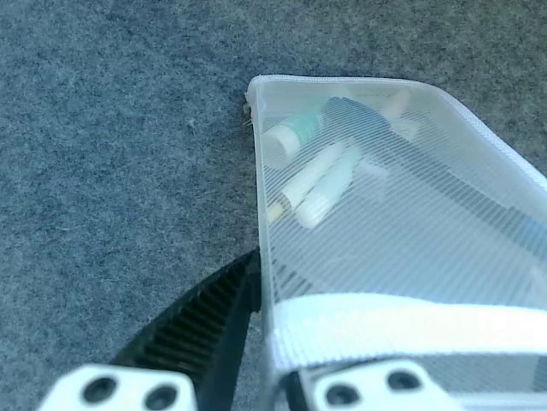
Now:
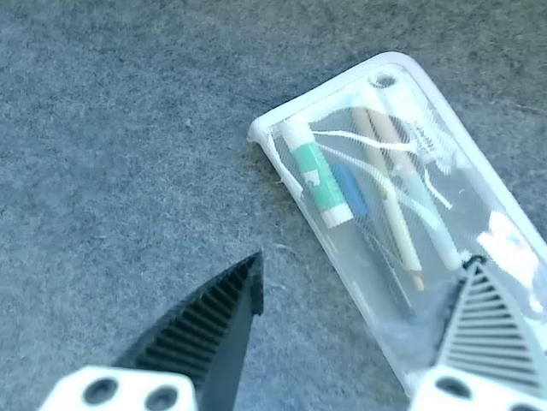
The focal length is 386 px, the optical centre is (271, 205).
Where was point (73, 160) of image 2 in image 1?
[49, 134]
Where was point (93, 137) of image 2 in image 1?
[78, 112]
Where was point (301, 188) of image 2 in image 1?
moved
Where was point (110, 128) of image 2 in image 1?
[100, 108]
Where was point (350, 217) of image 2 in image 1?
moved
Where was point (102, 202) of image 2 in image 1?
[73, 189]
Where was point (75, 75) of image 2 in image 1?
[72, 37]
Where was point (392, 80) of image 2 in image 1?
moved
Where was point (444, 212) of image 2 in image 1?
moved
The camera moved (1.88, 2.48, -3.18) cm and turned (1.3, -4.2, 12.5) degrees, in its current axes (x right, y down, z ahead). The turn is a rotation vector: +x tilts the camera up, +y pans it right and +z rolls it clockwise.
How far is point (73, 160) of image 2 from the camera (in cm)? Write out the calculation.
Match in image 1: (49, 134)
Lens distortion: small
Corrected for the turn = (49, 134) rotated by (-1.3, 4.2, -12.5) degrees = (77, 190)
Parallax in y = 190 - 160 = 30 px
Pixels from centre = 190 - 205 = -15 px
Depth = (focal length × move down - pixels from centre × move ahead) / parallax = (386 × 2.48 - (-15) × (-3.18)) / 30 = (957.28 - 47.7) / 30 = 909.58 / 30 = 30.3 cm
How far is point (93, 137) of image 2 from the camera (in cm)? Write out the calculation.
Match in image 1: (78, 112)
Lens distortion: small
Corrected for the turn = (78, 112) rotated by (-1.3, 4.2, -12.5) degrees = (99, 163)
Parallax in y = 163 - 137 = 26 px
Pixels from centre = 163 - 205 = -42 px
Depth = (focal length × move down - pixels from centre × move ahead) / parallax = (386 × 2.48 - (-42) × (-3.18)) / 26 = (957.28 - 133.56) / 26 = 823.72 / 26 = 31.7 cm
